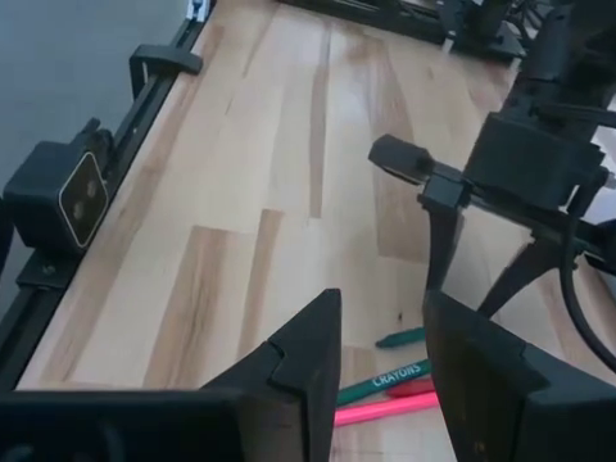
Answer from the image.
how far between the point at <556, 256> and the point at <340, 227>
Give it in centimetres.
That's roughly 14.7 centimetres.
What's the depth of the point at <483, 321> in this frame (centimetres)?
Depth: 8.2 centimetres.
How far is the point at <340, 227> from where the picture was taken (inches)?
It's 12.3 inches away.
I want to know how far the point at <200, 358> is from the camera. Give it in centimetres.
Maybe 23.1 centimetres.
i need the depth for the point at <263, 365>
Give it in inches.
It's roughly 2.6 inches from the lens.
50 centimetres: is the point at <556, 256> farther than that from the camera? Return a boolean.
False
